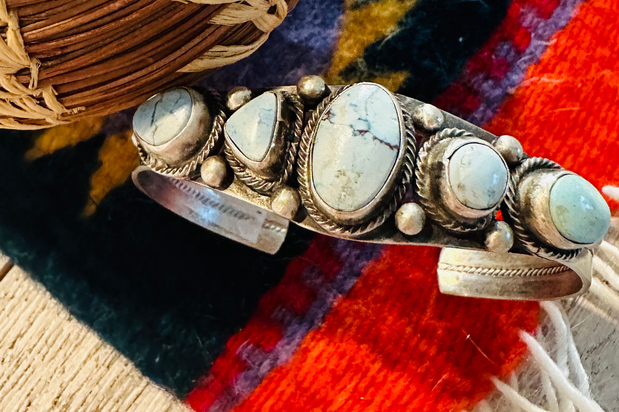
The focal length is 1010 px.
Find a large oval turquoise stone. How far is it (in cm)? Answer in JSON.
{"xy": [355, 147], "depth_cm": 13.2}
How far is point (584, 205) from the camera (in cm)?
13.4
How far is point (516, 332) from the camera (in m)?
0.169
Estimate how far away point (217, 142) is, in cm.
13.9
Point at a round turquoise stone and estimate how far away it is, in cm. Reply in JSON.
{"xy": [477, 176], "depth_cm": 13.0}
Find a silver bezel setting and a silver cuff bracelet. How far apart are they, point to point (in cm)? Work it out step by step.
Silver bezel setting: at (383, 194), depth ≈ 13.2 cm
Silver cuff bracelet: at (370, 181), depth ≈ 13.2 cm
Gap across the image ≈ 0.2 cm
Depth gap = 13.2 - 13.2 = 0.0 cm
Total distance = √(gap across the image² + depth gap²) = √(0.2² + 0.0²) = 0.2 cm
